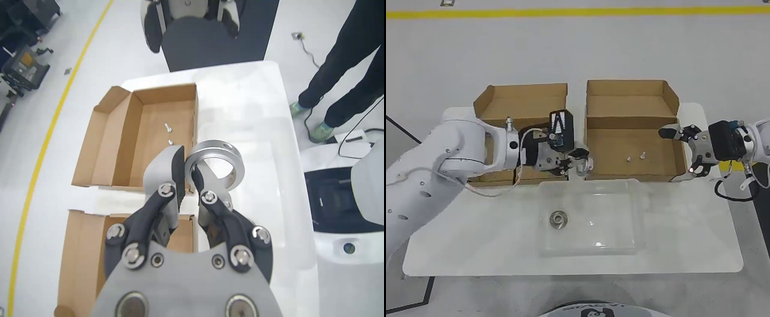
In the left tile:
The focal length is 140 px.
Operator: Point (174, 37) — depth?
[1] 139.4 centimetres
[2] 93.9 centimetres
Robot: [2] 93.9 centimetres
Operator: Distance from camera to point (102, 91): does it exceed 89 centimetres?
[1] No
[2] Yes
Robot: [2] Yes
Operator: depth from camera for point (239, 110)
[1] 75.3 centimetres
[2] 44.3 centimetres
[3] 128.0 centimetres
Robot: [2] 44.3 centimetres
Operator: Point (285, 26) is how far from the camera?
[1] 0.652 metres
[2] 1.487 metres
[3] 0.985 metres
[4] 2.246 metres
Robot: [2] 1.487 metres
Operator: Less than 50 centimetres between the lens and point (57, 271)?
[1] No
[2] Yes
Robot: [1] No
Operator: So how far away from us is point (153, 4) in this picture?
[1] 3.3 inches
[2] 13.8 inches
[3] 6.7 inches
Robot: [3] 6.7 inches
